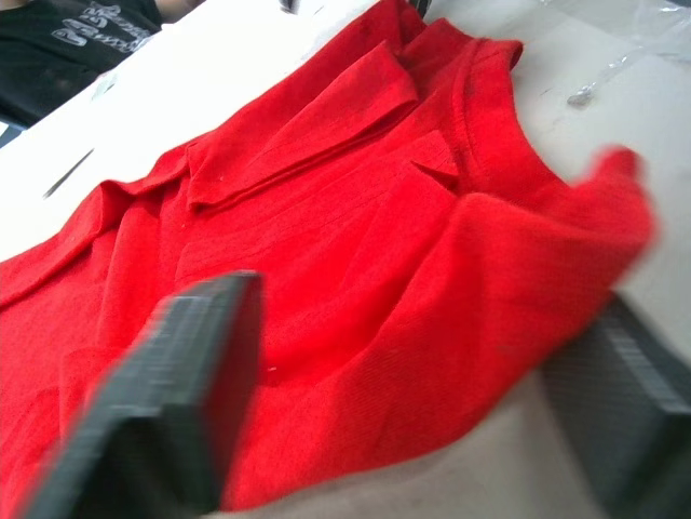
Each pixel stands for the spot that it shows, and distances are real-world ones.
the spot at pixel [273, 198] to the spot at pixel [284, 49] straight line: 167 mm.
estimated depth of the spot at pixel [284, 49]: 307 mm.
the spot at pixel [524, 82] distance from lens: 159 mm.
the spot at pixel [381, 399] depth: 85 mm.
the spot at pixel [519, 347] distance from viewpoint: 71 mm.
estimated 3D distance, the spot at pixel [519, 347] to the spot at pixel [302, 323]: 68 mm.
